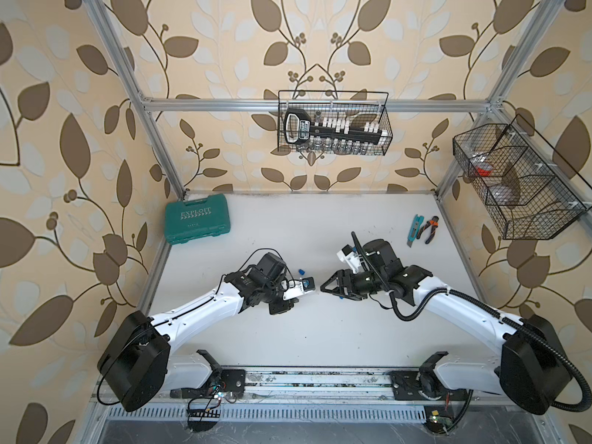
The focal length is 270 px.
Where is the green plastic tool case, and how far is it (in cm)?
(189, 218), 107.4 cm
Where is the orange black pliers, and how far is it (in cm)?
(433, 224), 109.9 cm
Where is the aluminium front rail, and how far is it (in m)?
(269, 385), 0.766 m
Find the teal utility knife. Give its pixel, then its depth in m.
(414, 228), 1.093 m
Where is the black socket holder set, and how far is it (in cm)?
(298, 125), 85.1 cm
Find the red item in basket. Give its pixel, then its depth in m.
(482, 169), 0.821 m
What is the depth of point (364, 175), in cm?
119.2
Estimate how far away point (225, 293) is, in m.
0.56
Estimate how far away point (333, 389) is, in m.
0.76
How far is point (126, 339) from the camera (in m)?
0.44
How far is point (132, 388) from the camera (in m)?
0.41
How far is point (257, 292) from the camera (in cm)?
60.8
